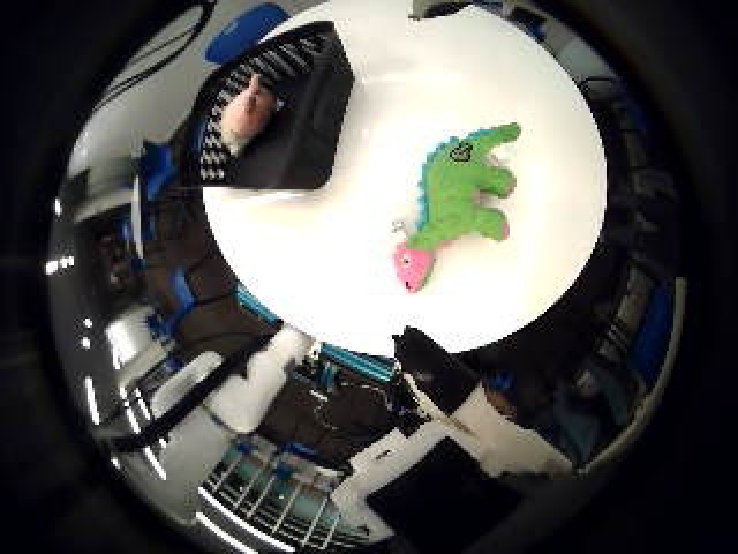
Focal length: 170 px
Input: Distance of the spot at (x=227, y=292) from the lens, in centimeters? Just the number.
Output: 172
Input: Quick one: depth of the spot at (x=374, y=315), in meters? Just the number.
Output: 0.35
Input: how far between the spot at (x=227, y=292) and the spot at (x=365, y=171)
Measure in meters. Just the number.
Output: 2.23
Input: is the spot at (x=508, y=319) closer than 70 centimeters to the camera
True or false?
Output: True.
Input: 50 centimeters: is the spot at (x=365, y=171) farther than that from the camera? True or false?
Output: False.
